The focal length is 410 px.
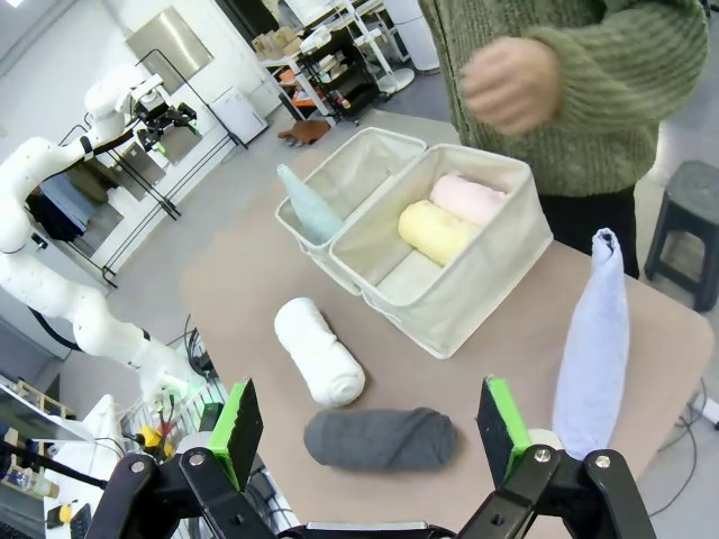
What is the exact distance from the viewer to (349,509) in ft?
1.710

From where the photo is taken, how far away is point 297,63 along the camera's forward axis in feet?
9.421

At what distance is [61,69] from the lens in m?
2.871

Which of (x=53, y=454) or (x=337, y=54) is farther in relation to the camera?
(x=337, y=54)

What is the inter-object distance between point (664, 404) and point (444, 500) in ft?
1.010

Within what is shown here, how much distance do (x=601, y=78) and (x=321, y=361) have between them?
0.529 m

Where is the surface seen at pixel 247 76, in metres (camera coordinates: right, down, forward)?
(-1.228, -2.190, 3.936)

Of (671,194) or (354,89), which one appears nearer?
(671,194)

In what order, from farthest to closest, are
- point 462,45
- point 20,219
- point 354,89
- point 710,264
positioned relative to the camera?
point 354,89
point 710,264
point 20,219
point 462,45

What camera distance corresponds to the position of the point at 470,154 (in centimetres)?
62.1

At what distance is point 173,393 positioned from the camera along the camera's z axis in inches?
40.55

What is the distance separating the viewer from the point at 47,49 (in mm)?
2692

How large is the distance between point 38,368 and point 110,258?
1680 mm

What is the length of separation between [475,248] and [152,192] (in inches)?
168.61

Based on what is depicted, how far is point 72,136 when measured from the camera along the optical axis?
3.257m

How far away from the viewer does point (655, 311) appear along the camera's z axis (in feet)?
1.503

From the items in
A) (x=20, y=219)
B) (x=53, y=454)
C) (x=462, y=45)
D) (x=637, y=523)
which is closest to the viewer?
(x=637, y=523)

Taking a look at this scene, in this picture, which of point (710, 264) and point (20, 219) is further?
point (710, 264)

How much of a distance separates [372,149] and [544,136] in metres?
0.406

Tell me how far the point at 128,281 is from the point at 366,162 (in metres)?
3.774

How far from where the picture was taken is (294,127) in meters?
3.651

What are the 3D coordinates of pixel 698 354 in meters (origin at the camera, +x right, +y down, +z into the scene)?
(0.436, 0.097, 0.393)

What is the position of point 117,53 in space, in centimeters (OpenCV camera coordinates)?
(-245.0, -227.2, 313.4)
